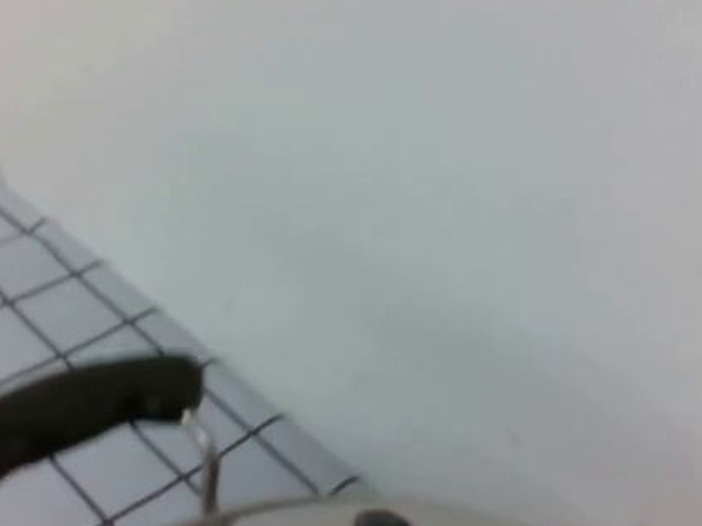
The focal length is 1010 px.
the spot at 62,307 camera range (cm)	53.8
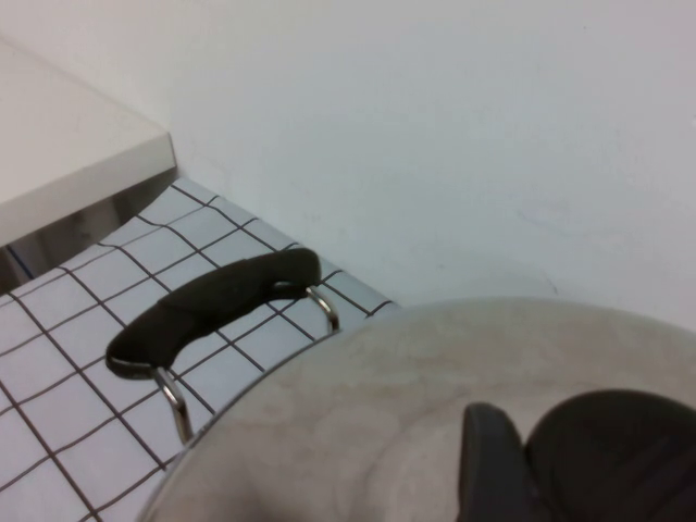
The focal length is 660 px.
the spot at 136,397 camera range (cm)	42.1
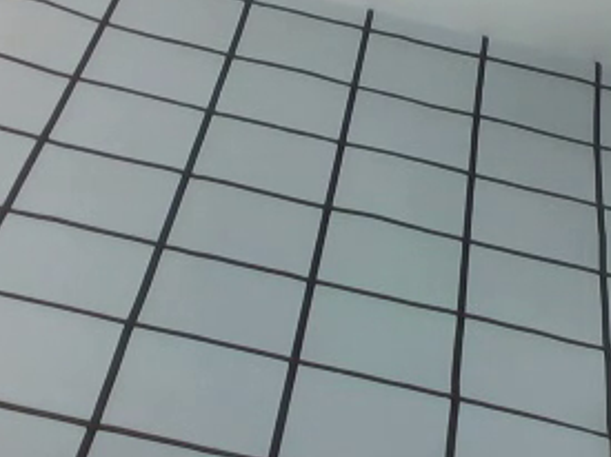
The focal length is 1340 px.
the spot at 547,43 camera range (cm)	56.8
